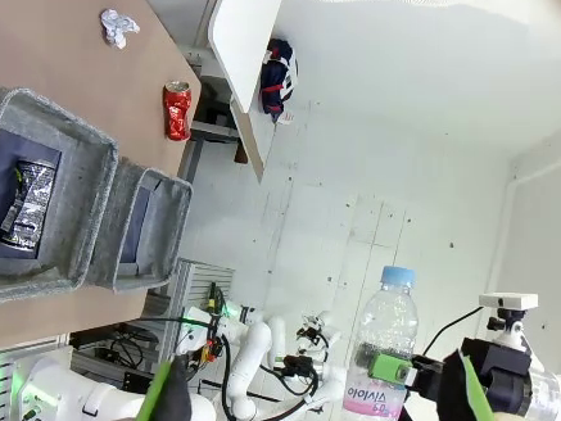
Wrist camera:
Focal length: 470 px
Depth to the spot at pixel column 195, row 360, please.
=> About 2.22m from the camera.
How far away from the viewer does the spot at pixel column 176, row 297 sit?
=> Looks like 1.94m.
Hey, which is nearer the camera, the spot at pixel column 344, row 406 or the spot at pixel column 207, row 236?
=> The spot at pixel column 344, row 406.
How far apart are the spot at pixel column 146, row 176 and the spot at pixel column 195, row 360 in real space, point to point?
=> It's about 1.55m.
